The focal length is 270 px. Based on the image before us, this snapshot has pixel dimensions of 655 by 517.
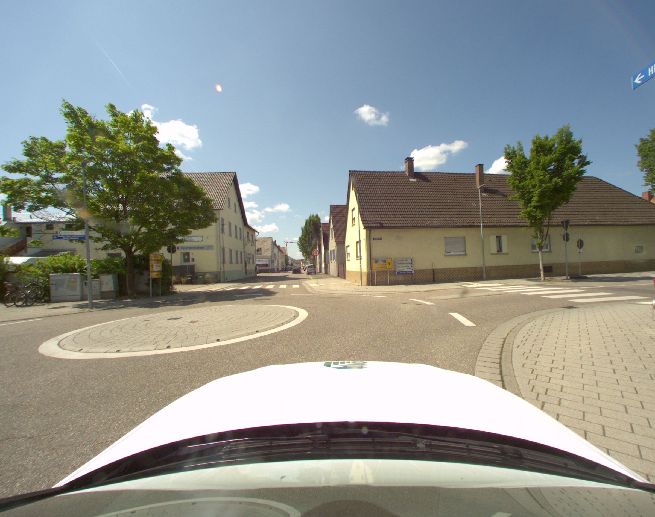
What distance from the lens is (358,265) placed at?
1989 centimetres

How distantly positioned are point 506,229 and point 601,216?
8.91 metres

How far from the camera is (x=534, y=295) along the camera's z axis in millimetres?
10061

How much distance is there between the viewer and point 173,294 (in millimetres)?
18077

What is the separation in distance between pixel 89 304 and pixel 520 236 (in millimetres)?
26625

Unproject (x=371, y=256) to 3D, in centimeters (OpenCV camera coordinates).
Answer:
(291, -15, 1733)

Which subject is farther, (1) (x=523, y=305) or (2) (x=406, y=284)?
(2) (x=406, y=284)

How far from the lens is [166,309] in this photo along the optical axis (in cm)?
1077

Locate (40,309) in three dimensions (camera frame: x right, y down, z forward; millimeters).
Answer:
(-12879, 2291, 12663)

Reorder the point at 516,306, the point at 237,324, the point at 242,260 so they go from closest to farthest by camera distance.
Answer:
the point at 237,324
the point at 516,306
the point at 242,260

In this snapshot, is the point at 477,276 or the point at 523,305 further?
the point at 477,276

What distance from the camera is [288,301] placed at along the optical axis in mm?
11322

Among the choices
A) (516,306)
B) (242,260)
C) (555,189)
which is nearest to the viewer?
(516,306)

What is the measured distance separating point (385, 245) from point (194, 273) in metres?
21.4

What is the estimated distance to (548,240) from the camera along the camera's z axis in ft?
62.6

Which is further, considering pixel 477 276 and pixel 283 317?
pixel 477 276

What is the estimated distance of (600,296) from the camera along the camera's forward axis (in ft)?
30.5

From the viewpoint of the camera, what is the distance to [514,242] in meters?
18.6

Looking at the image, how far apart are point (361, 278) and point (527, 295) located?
367 inches

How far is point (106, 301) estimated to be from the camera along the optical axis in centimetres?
1480

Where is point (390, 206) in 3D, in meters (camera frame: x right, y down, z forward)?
(4.58, -3.71, 18.83)

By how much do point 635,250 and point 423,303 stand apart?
78.3 ft

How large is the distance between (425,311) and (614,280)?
15.9 metres
